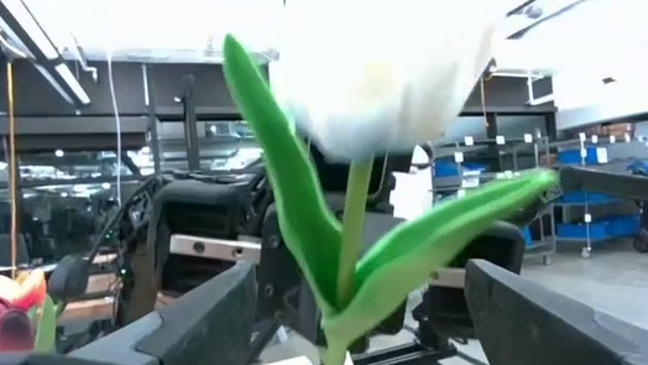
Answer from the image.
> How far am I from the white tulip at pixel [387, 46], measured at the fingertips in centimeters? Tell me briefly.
roughly 6.0 cm
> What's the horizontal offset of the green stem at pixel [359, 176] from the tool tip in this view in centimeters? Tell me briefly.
Around 0.3 cm to the left.
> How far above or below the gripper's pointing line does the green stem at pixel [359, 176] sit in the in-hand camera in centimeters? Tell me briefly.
Should be 3.0 cm up.
